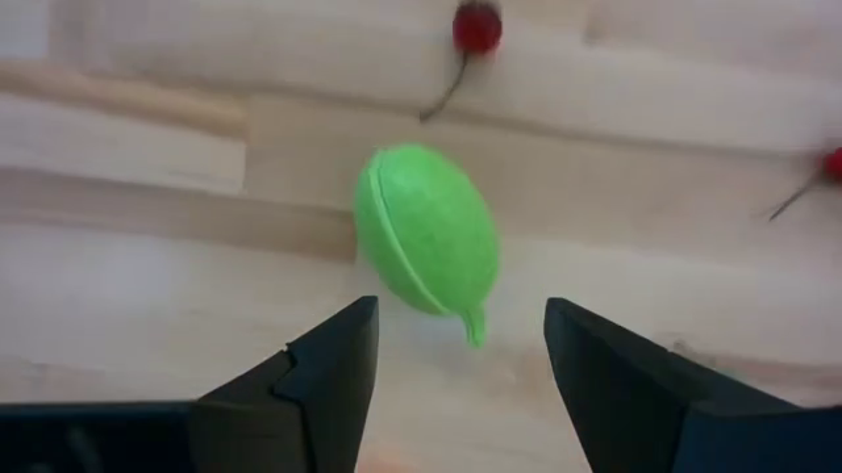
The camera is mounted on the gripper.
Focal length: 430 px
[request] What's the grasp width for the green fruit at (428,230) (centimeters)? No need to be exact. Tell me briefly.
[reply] The green fruit at (428,230) is approximately 6 centimeters in width.
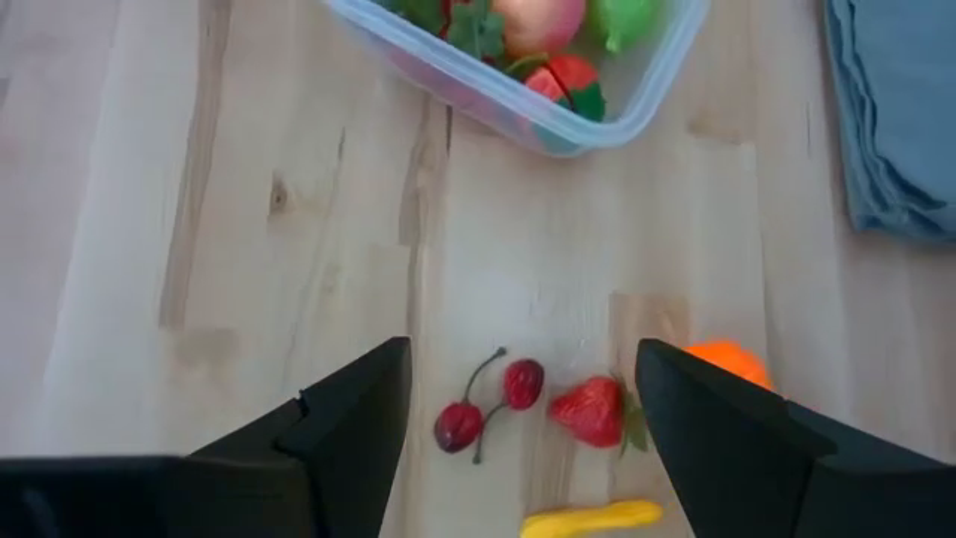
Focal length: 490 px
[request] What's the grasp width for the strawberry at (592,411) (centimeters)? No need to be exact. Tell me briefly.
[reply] The strawberry at (592,411) is approximately 4 centimeters in width.
